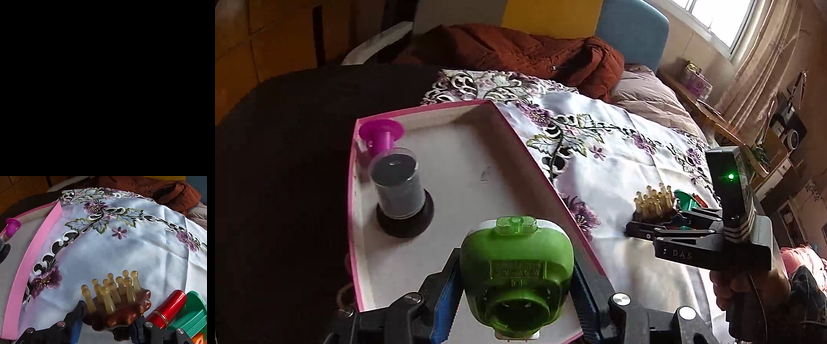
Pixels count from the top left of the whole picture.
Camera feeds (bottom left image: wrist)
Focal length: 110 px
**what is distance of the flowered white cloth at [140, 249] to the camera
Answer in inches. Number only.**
6.6

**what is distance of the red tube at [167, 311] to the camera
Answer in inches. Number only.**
3.6

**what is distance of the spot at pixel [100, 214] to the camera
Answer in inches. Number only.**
9.2

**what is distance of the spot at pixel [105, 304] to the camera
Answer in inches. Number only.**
3.2

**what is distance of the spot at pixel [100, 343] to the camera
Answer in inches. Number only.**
3.7

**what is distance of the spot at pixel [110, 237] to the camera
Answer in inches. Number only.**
7.1

